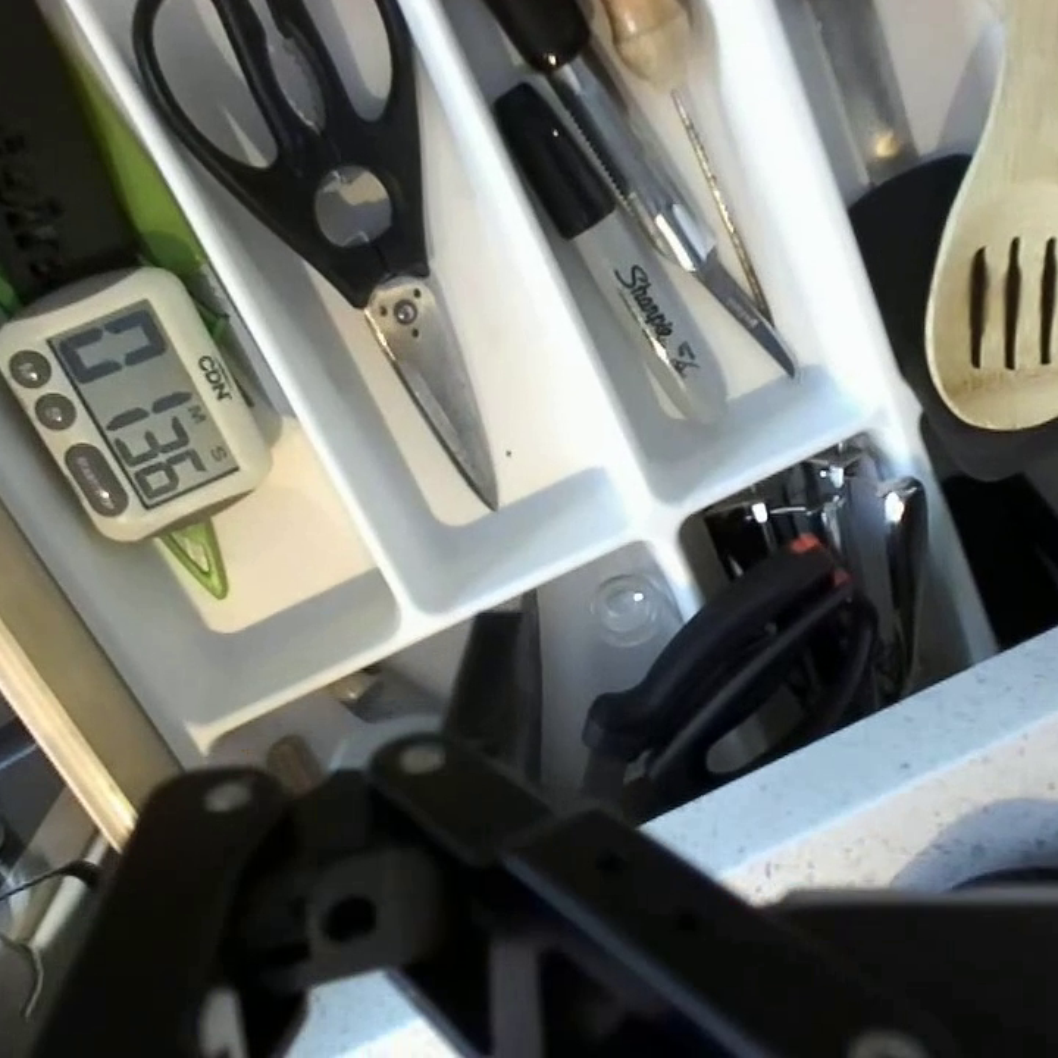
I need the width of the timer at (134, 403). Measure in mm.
Roughly 64 mm.
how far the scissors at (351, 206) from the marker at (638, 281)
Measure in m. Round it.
Roughly 0.10 m.
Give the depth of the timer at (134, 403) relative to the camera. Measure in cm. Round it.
Roughly 36 cm.
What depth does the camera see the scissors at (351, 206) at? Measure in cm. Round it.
Roughly 36 cm.
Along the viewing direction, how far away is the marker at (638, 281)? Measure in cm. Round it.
Roughly 38 cm.
